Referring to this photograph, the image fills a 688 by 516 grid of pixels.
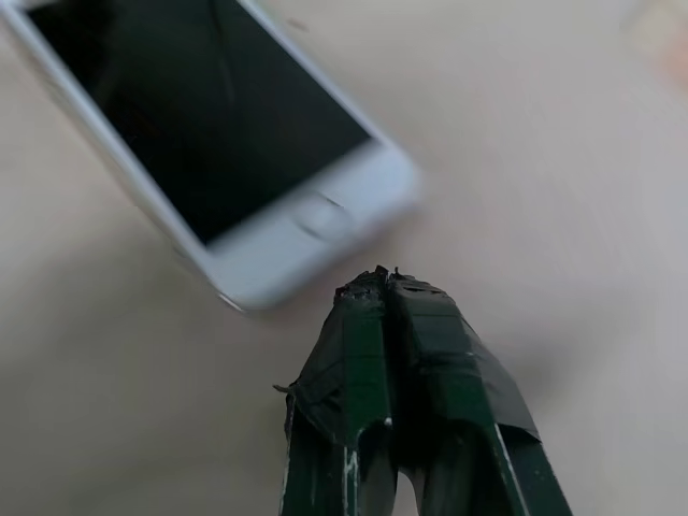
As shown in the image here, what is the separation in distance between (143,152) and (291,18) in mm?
63

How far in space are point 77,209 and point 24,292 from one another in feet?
0.076

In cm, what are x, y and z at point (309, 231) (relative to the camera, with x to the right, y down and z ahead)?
(-0.7, -0.6, 10.2)

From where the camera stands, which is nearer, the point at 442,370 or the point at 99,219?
the point at 442,370

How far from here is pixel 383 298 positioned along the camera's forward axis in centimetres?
7.9

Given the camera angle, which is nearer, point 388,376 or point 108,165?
point 388,376

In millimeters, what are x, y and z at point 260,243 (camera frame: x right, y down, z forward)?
(-18, -3, 100)

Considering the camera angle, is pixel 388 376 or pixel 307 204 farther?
pixel 307 204

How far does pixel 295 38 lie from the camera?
0.125 meters

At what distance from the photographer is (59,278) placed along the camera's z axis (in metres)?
0.099

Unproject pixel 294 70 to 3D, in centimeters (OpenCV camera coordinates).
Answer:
(-1.2, -5.2, 11.8)

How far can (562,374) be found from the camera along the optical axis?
10.2 cm

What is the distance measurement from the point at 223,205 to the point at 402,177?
4.6cm

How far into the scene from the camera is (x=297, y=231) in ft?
0.334

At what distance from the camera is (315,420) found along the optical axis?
0.190ft

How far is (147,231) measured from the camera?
10.4 centimetres

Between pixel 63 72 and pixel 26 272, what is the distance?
53 millimetres

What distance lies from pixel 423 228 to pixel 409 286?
0.109ft

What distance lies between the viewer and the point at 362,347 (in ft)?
0.209

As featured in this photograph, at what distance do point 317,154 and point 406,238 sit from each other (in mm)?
32

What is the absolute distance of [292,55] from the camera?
4.73 inches
